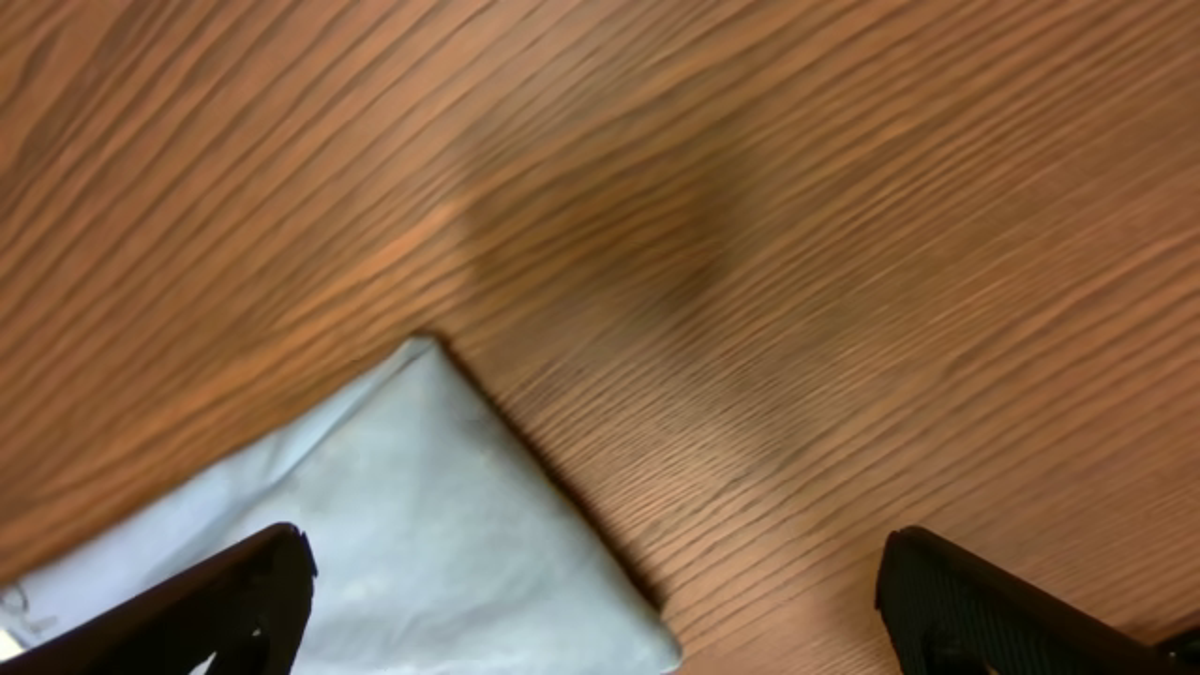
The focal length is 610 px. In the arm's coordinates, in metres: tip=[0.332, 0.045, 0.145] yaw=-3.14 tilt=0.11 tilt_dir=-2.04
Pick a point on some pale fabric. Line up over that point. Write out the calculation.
Pale fabric: pixel (473, 584)
Where the gripper would land: (576, 298)
Error right in the image ≈ -0.048 m
Error up in the image ≈ -0.133 m
Image right, in the arm's axes = (cos(yaw), sin(yaw)) = (cos(-3.14), sin(-3.14)) = (-1.000, -0.002)
Image up, in the arm's axes = (-sin(yaw), cos(yaw)) = (0.002, -1.000)
Move = error right * image right + error up * image up = -0.048 * (-1.000, -0.002) + (-0.133) * (0.002, -1.000) = (0.048, 0.133) m
Goal = tip + move = (0.332, 0.045) + (0.048, 0.133) = (0.380, 0.178) m
Length of the move = sqrt(0.048^2 + 0.133^2) = 0.141 m
Lined up before the move (within 0.02 m)? 0.141 >= 0.02, so no
